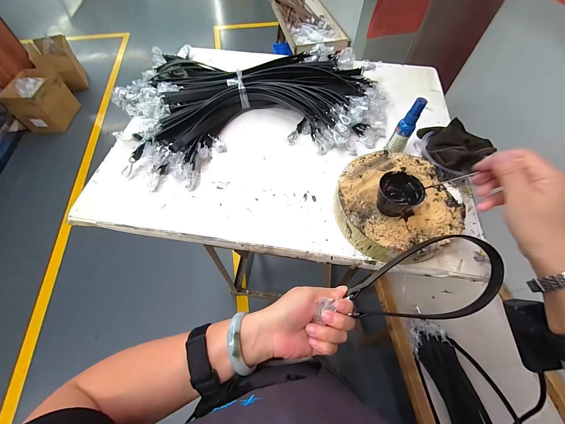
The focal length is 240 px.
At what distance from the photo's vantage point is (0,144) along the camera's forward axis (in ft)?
5.44

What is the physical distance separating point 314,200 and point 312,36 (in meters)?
1.67

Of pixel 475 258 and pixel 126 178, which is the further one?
pixel 126 178

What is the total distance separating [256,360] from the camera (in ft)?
0.87

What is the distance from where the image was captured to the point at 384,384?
3.604 ft

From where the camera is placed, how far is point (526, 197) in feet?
0.78

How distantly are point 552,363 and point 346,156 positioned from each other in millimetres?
405

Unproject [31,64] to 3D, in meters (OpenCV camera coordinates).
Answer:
(-1.853, -1.091, 1.791)

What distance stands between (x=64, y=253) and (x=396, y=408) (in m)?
1.87

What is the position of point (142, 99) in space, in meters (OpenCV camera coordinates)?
(-0.323, -0.261, 0.560)

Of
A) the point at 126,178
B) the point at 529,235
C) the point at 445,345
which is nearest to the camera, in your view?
the point at 529,235

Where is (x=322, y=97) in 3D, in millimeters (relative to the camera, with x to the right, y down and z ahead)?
(86, -248, 525)

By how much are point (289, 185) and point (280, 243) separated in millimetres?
122

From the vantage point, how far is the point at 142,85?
575 millimetres

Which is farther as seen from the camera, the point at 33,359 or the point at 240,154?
the point at 33,359

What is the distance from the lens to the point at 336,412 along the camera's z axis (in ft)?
0.65

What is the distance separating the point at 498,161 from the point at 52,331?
1835 mm

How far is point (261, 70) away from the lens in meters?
0.56

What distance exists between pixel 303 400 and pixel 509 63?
995 millimetres

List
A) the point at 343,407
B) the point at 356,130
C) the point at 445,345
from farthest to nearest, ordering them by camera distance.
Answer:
1. the point at 445,345
2. the point at 356,130
3. the point at 343,407

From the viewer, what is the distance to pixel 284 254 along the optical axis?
418mm

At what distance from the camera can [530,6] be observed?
24.94 inches

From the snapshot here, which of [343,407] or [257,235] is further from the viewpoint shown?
[257,235]
